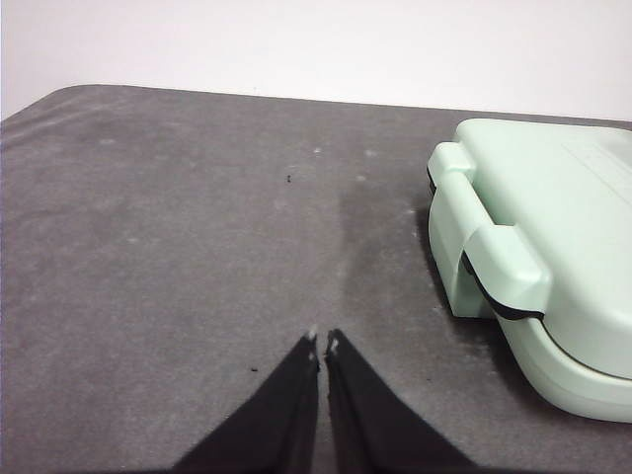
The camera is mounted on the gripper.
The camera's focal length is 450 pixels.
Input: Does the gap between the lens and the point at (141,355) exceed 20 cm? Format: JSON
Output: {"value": true}
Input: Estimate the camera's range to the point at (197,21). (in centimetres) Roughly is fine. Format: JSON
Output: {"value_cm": 64}
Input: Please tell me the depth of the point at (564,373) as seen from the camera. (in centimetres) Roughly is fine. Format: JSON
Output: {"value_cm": 21}
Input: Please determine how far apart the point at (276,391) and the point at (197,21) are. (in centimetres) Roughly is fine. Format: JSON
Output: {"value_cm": 67}
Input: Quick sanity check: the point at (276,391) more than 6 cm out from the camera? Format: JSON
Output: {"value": true}
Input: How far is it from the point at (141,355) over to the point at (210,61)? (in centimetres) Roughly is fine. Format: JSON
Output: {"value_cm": 53}
